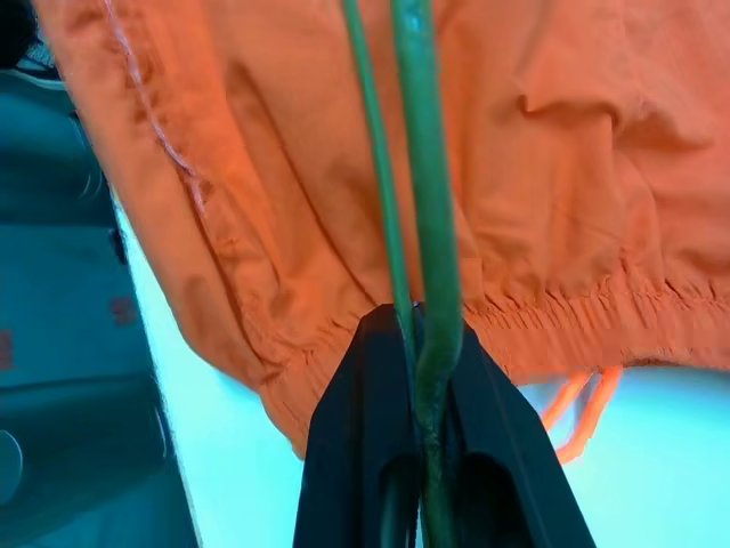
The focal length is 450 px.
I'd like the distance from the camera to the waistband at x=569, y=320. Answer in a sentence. The z-distance from the camera to the waistband at x=569, y=320 is 109 millimeters.
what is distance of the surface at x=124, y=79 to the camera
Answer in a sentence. From where the picture was taken, the surface at x=124, y=79 is about 114 millimeters away.
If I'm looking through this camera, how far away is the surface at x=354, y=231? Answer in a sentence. The surface at x=354, y=231 sits 107 millimeters from the camera.
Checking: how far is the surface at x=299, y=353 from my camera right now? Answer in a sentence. The camera depth at the surface at x=299, y=353 is 105 millimeters.
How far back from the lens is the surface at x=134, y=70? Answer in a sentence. The camera is separated from the surface at x=134, y=70 by 114 millimeters.
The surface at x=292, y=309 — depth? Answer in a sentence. The range from the camera to the surface at x=292, y=309 is 107 millimeters.
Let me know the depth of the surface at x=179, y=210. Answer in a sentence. In this image, the depth of the surface at x=179, y=210 is roughly 111 millimeters.
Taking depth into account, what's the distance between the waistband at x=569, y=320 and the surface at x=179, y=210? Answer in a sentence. The distance from the waistband at x=569, y=320 to the surface at x=179, y=210 is 99 millimeters.
